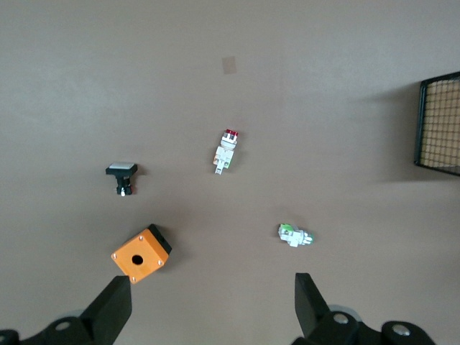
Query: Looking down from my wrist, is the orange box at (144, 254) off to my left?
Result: Yes.
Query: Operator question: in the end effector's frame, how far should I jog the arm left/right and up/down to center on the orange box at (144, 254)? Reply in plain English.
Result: The alignment correction needed for the orange box at (144, 254) in gripper coordinates is 6.0 in to the left and 4.5 in down.
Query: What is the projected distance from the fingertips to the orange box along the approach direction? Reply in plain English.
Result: The gripper's remaining advance to be level with the orange box is 13.4 in.
